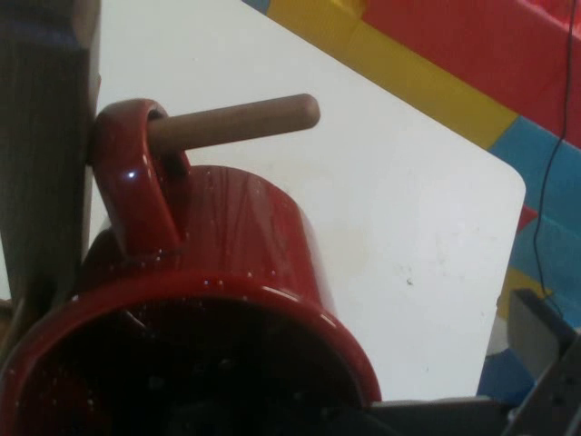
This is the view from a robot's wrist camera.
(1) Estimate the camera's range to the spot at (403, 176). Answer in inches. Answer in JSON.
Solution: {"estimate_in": 22.8}
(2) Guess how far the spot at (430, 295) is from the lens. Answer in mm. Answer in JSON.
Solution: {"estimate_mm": 507}
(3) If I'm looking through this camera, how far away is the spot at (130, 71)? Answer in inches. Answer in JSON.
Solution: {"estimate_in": 20.9}
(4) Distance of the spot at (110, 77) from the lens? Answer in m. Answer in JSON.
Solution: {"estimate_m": 0.519}
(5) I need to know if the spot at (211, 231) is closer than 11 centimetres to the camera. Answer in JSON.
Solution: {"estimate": false}
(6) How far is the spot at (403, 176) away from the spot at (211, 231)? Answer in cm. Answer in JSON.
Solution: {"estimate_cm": 45.3}
